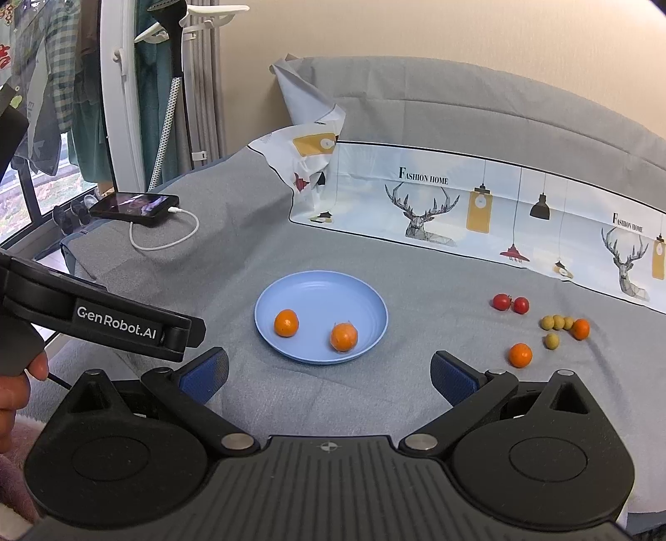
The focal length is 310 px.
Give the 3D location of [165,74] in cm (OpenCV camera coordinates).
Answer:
(-50.2, -62.2, 69.9)

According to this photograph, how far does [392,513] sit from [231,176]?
608mm

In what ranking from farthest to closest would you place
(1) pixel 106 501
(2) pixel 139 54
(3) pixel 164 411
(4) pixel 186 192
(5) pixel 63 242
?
(2) pixel 139 54, (4) pixel 186 192, (5) pixel 63 242, (3) pixel 164 411, (1) pixel 106 501

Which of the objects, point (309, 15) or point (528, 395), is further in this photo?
point (309, 15)

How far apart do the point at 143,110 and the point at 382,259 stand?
0.955m

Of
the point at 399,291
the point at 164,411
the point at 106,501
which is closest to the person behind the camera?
the point at 106,501

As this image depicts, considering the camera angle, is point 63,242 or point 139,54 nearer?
point 63,242

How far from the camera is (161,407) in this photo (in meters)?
0.069

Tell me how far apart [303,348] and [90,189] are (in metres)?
2.632

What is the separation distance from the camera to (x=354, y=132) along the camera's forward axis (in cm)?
74.0

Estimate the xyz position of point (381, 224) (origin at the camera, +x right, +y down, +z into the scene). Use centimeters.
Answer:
(12.3, -13.2, 74.2)

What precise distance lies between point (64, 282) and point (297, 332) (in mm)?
373

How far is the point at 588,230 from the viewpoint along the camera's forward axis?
59.3 cm

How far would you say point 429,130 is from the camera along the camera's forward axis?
2.231ft

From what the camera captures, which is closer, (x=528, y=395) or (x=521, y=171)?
(x=528, y=395)

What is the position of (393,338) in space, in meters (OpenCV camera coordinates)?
(0.091, 0.088, 0.444)

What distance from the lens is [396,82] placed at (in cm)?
65.9

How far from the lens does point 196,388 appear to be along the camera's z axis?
0.098 metres

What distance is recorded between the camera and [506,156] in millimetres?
631

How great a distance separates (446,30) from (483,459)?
38.49 inches

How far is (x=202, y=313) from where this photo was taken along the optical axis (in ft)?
1.519

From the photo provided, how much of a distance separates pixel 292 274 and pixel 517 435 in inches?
20.82

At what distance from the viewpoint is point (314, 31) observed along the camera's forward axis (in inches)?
29.92
